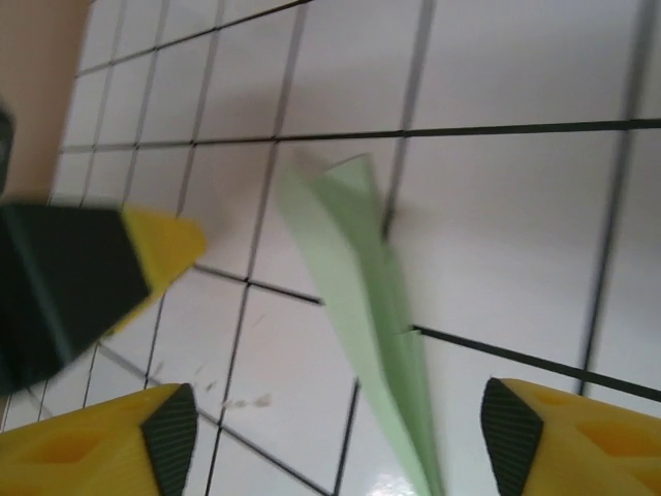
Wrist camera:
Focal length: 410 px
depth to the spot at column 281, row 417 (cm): 24.6
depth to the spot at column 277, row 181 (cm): 27.5
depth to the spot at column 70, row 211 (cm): 14.0
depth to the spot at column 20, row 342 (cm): 13.7
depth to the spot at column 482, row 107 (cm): 19.6
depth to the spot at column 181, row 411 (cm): 8.7
